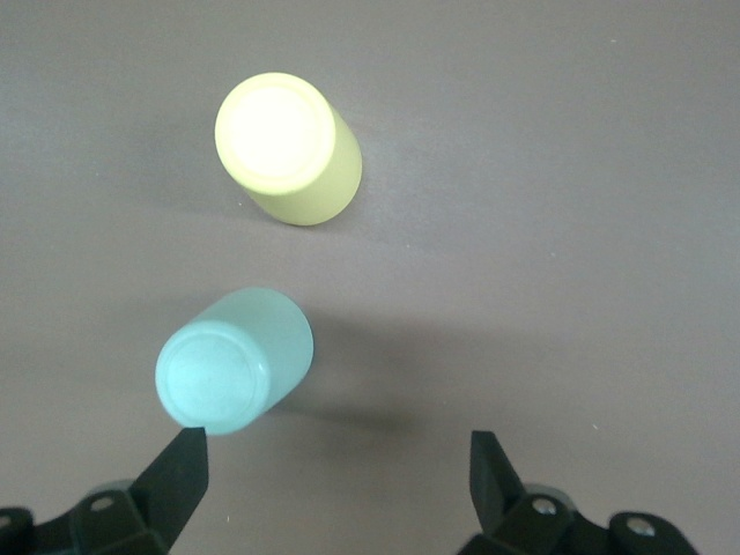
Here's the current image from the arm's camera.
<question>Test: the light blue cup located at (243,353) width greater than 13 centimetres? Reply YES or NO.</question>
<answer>NO.</answer>
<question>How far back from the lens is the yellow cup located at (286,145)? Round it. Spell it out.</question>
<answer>Twenty centimetres.</answer>
